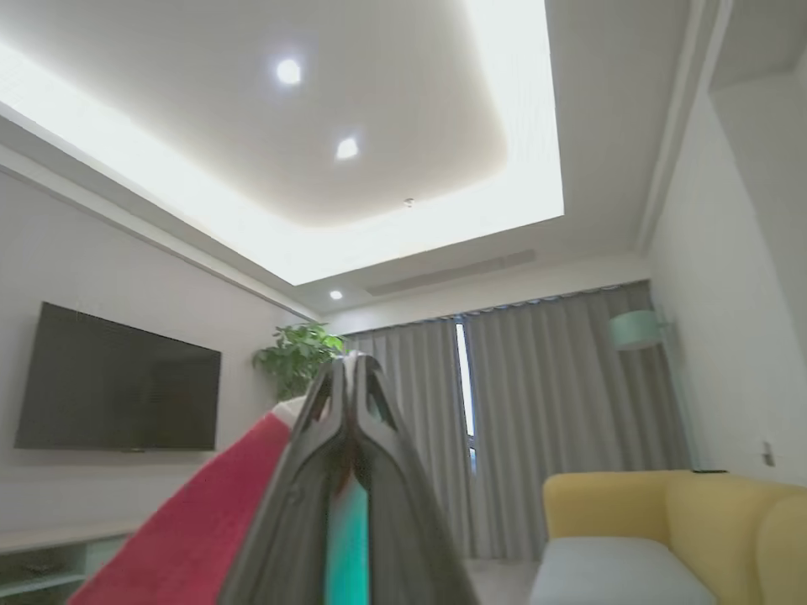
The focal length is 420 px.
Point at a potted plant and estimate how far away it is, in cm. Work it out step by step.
Pixel: (306, 347)
Edges: (274, 378), (325, 323)
Size in the image = √((325 - 274)² + (378 - 323)²) = 75 px
True size ≈ 64.1 cm
Depth = focal length × true size / size in the image = 420 × 64.1 / 75 = 359.0 cm
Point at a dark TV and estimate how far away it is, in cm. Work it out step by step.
Pixel: (123, 383)
Edges: (28, 374), (216, 410)
Size in the image = √((216 - 28)² + (410 - 374)²) = 191 px
True size ≈ 112.7 cm
Depth = focal length × true size / size in the image = 420 × 112.7 / 191 = 247.8 cm
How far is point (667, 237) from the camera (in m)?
2.52
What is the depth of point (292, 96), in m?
1.99
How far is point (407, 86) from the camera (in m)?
1.95
